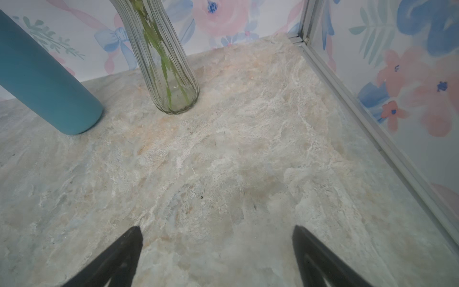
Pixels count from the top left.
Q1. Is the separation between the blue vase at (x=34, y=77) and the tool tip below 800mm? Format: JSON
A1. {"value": true}

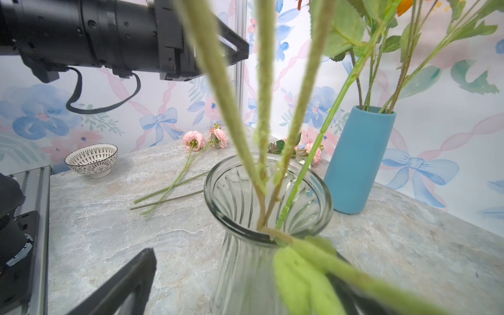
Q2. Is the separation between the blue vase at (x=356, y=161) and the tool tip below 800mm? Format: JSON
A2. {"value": true}

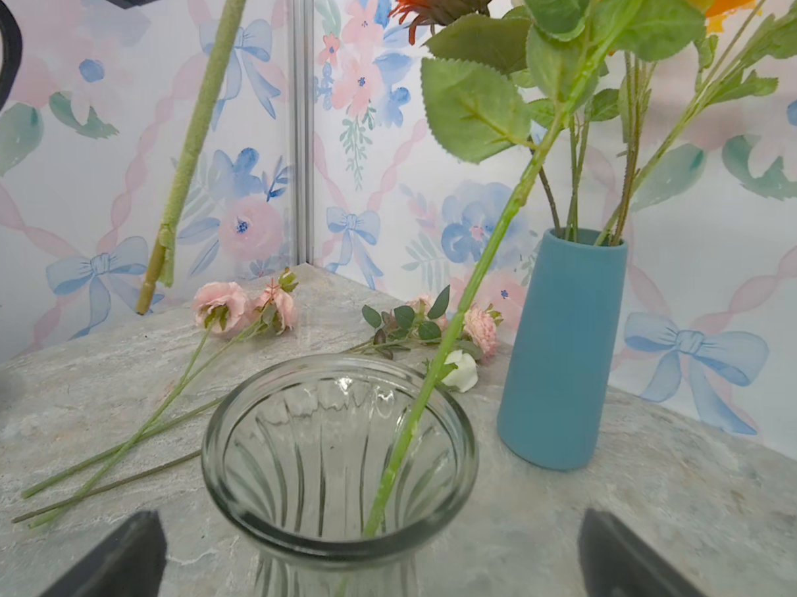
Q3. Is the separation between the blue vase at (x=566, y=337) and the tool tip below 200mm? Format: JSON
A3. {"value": false}

